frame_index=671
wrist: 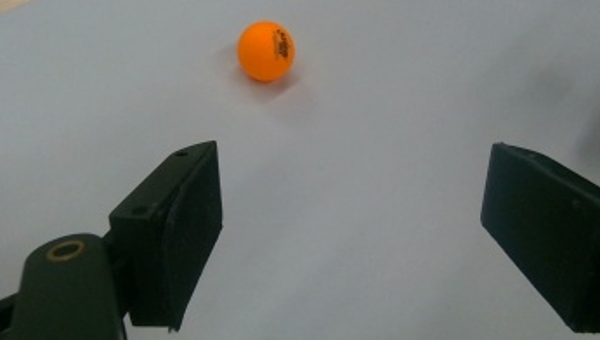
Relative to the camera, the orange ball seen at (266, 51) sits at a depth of 10 in.
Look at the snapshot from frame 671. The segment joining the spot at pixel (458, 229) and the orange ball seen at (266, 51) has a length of 7 in.
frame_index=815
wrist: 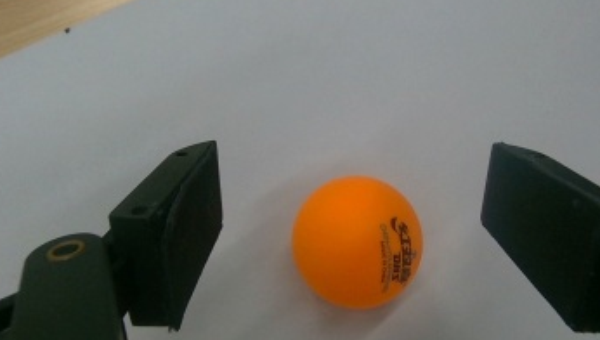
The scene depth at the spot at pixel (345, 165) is 6 in.
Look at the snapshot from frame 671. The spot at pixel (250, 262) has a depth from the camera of 8 in.
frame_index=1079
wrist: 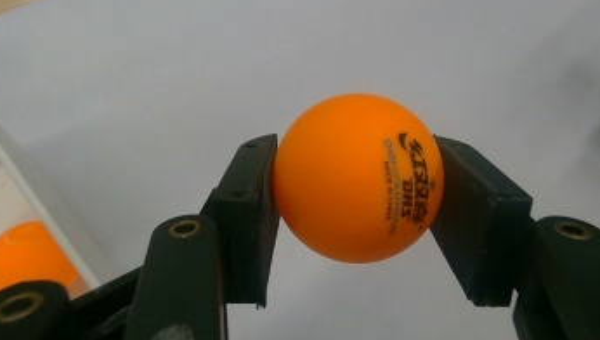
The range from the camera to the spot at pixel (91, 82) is 10 in.
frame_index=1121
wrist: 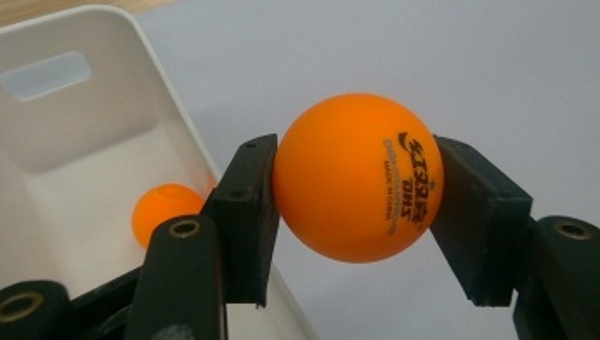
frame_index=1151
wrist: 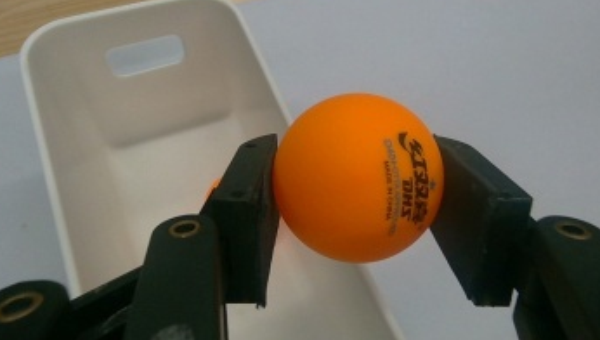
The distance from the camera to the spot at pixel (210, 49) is 9 in.
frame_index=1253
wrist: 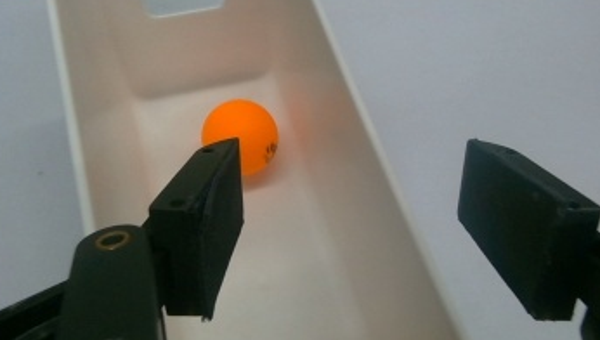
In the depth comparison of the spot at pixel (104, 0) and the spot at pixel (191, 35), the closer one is the spot at pixel (104, 0).
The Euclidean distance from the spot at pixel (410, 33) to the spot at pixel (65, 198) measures 10 in.
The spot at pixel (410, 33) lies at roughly 11 in from the camera.
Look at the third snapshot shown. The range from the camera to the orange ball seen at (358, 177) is 3 in.
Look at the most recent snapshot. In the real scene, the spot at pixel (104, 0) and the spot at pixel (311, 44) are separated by 4 in, point to point.
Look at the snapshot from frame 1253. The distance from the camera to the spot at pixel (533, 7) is 12 in.
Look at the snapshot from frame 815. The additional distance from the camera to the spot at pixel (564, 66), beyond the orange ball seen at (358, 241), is 3 in.
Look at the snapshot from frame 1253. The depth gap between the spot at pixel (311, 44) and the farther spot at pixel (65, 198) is 2 in.
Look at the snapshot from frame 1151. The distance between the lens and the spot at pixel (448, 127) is 11 in.
